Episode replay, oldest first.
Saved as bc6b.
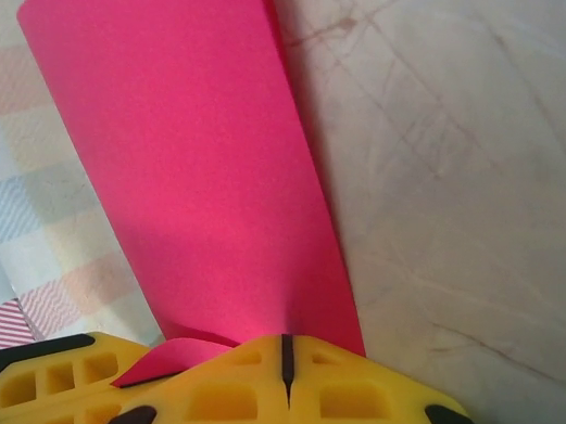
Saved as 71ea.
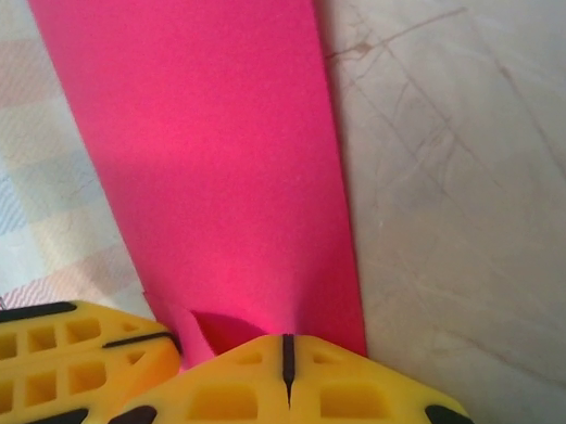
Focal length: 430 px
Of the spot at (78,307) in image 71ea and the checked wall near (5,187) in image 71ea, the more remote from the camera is the checked wall near (5,187) in image 71ea.
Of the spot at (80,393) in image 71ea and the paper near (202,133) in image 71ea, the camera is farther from the spot at (80,393) in image 71ea.
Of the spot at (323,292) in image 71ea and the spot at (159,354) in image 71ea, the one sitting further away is the spot at (159,354) in image 71ea.
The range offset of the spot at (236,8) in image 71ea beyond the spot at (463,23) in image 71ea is 2 cm.
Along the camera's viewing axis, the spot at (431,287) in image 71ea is 7 cm out.
